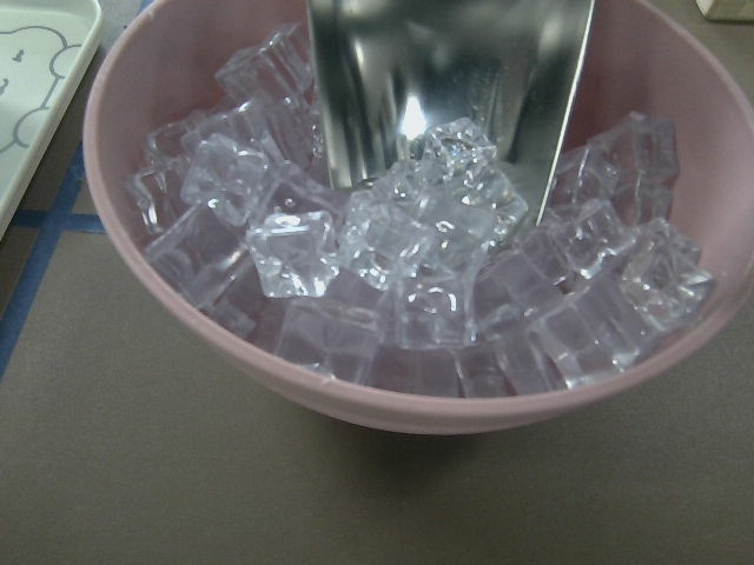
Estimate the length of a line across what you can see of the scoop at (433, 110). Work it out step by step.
Physical span ~ 8.6 cm
Edge pixels: (322, 110), (569, 110)
Span in the image = 569 - 322 = 247 px
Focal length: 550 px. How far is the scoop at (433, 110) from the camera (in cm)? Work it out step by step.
Depth = focal length * physical span / span in the image = 550 * 8.6 / 247 = 19.1 cm
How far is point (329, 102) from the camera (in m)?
0.192
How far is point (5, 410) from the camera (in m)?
0.204
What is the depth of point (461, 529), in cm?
19.3
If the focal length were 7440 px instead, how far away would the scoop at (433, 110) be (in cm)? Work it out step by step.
Depth = focal length * physical span / span in the image = 7440 * 8.6 / 247 = 259.0 cm
